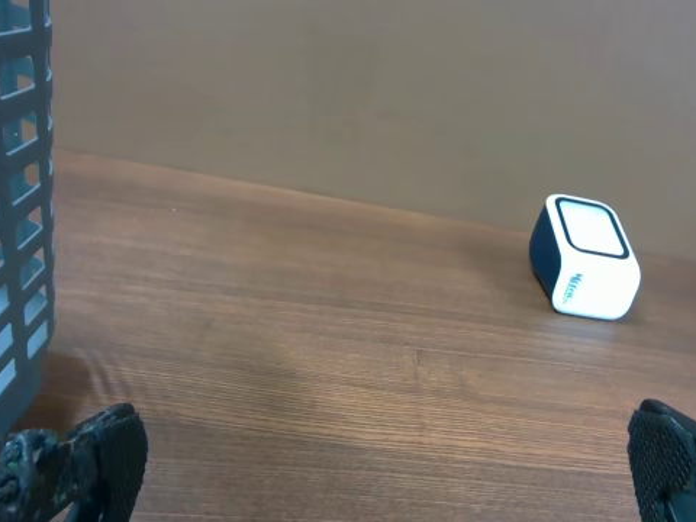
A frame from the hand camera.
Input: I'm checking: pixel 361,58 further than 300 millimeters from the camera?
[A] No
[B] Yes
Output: B
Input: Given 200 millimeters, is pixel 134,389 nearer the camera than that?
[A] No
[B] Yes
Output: A
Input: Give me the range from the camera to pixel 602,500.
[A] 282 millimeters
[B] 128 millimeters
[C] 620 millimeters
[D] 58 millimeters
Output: A
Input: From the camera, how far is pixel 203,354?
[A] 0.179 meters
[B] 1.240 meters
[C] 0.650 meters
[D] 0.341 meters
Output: D
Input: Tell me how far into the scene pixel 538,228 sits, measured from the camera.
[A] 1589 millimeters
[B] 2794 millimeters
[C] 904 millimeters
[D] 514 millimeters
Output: D
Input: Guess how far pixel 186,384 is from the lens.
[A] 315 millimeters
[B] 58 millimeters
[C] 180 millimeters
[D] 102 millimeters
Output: A
